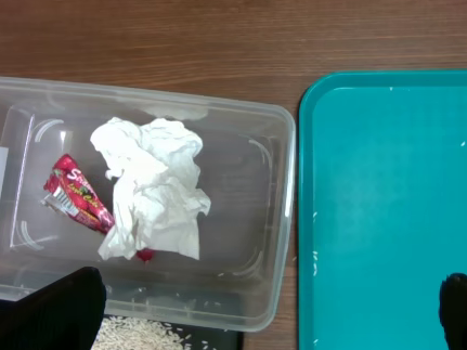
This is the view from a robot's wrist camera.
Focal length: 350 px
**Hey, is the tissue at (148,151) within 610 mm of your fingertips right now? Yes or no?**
yes

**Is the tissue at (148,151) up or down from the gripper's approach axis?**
In the end effector's frame, pointing straight at the tissue at (148,151) requires the gripper to move down.

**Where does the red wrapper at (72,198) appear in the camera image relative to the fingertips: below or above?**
The red wrapper at (72,198) appears above the fingertips in the camera image.

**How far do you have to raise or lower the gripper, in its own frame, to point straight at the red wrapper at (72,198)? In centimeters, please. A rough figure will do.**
Shift 12 cm down.

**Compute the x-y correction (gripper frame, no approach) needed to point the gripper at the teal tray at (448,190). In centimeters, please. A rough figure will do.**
It's 19 cm to the right and 12 cm down in the gripper's frame.

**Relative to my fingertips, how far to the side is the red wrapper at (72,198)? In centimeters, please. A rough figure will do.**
Just about 20 cm to the left.

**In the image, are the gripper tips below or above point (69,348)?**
In the image, the gripper tips are above point (69,348).

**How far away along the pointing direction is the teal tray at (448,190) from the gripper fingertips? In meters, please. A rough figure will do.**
Approx. 0.26 m.

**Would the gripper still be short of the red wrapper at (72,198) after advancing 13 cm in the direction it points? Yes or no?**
yes

